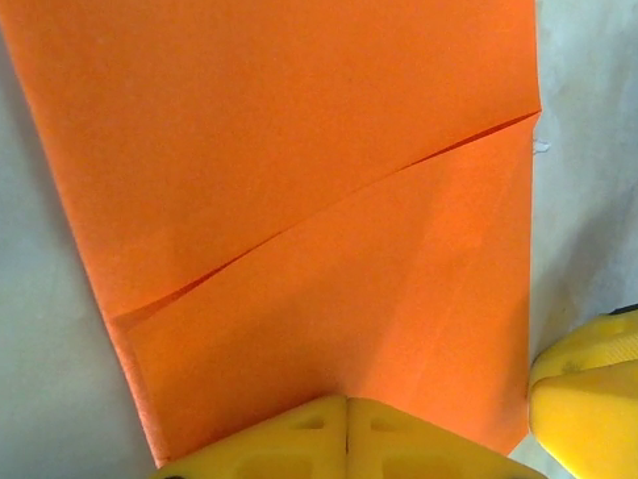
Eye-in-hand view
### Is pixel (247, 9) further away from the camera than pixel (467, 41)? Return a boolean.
False

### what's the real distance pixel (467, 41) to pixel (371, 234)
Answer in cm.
Approximately 4.0cm.

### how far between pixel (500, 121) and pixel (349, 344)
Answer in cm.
Approximately 5.6cm.

